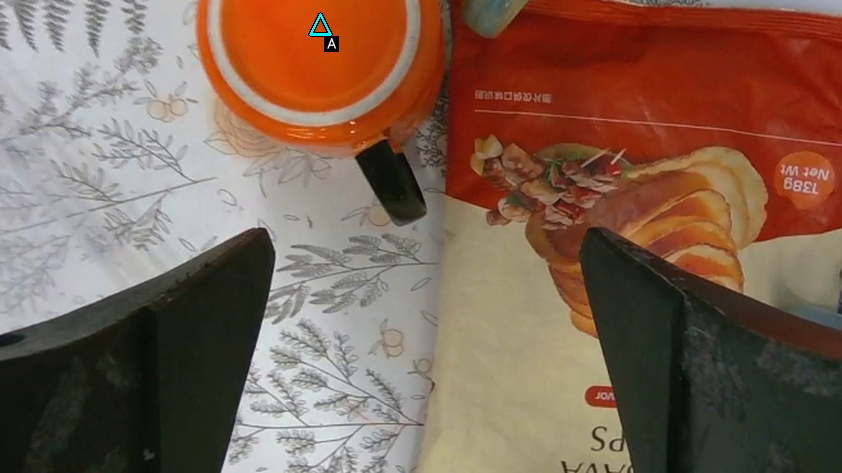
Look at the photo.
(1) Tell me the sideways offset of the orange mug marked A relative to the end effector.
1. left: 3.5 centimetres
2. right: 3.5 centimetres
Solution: 1.
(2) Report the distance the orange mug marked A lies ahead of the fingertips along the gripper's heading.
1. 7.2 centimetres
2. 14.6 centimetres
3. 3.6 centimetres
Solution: 1.
